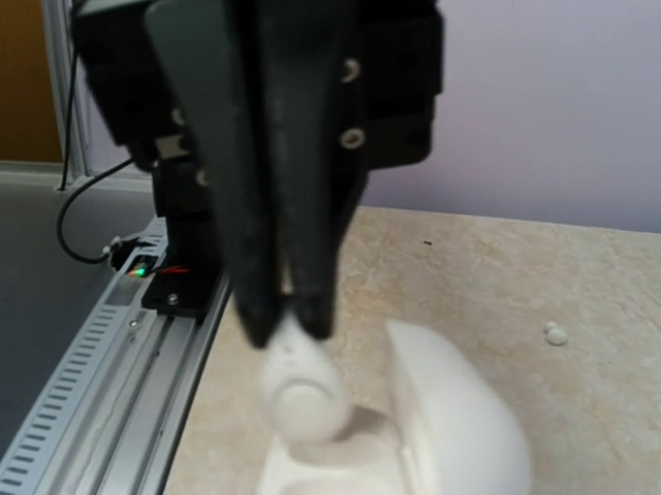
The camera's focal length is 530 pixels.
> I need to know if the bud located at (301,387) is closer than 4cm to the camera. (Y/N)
N.
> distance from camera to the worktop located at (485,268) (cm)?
62.5cm.
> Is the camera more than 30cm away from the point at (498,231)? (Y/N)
Y.
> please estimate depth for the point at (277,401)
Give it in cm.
8.7cm.
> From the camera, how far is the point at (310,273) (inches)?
3.5in.
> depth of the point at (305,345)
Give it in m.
0.088m.
